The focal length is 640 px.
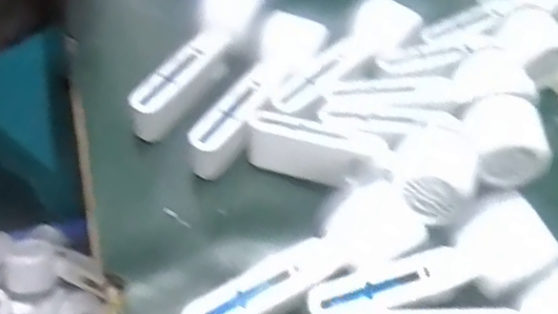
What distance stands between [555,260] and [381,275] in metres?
0.108

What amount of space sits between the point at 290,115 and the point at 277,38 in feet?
0.237

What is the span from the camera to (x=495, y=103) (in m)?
0.492

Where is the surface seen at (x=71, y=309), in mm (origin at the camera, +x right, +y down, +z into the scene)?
(-230, 168, 705)

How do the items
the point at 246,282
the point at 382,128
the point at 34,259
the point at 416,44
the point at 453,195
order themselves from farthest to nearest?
the point at 34,259 → the point at 416,44 → the point at 382,128 → the point at 453,195 → the point at 246,282

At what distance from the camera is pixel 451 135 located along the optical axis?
1.553 feet

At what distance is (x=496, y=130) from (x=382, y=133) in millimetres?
83

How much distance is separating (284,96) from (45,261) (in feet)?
1.241

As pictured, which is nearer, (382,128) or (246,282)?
(246,282)

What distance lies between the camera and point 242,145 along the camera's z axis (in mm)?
491

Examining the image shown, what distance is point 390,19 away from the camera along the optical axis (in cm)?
54.5

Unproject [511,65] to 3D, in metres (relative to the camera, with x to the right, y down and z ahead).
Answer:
(0.186, -0.073, 0.522)

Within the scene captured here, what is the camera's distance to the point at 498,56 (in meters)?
0.527

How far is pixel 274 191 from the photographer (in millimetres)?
497

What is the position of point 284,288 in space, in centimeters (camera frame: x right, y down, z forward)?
(0.3, 7.9, 39.0)

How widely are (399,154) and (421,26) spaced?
15.0 centimetres

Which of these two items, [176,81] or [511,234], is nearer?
[511,234]

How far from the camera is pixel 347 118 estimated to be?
48.6 centimetres

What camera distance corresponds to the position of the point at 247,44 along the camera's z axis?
551 mm

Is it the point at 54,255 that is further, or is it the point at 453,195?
the point at 54,255

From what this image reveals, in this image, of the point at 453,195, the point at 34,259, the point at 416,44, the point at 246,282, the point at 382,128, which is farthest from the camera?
the point at 34,259

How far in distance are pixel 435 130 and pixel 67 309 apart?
456mm

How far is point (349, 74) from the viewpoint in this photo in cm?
51.4
